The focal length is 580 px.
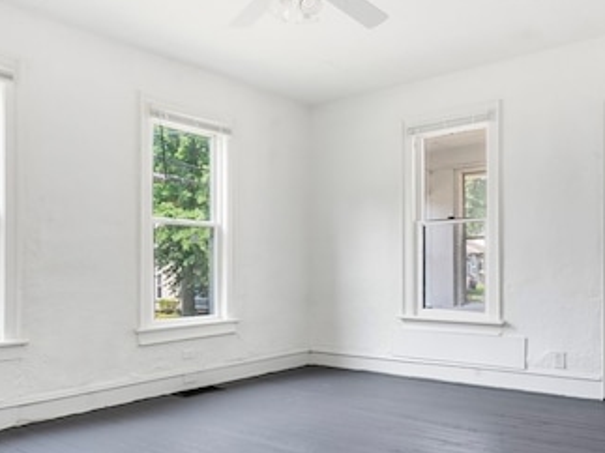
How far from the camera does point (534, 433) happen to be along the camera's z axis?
10.9ft

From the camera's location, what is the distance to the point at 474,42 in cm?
449

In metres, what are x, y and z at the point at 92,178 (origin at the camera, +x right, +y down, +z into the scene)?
(-1.49, -0.32, 4.35)

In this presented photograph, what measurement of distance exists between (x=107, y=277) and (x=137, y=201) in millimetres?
647

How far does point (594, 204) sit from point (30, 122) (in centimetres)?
404

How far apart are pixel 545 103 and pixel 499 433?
8.77ft

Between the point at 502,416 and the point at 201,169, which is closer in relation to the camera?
the point at 502,416

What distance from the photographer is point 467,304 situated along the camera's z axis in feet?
17.1

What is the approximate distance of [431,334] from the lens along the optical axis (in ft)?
16.8

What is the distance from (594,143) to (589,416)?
6.73 ft

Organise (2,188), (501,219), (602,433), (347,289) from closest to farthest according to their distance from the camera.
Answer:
(602,433) < (2,188) < (501,219) < (347,289)

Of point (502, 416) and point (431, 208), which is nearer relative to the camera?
point (502, 416)

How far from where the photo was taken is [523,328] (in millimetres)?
4566

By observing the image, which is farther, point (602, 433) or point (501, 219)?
point (501, 219)

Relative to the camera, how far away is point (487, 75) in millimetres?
4963

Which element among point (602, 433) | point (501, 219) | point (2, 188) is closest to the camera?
point (602, 433)

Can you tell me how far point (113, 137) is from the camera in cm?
451

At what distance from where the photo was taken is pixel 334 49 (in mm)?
4710

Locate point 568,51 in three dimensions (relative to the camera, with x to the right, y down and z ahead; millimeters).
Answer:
(2084, -1350, 4514)

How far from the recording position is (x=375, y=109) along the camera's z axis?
5.74 metres

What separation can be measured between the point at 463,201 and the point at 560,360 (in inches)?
72.0

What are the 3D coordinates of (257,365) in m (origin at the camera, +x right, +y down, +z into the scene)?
(-0.42, 1.35, 5.49)

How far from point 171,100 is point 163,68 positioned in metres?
0.25
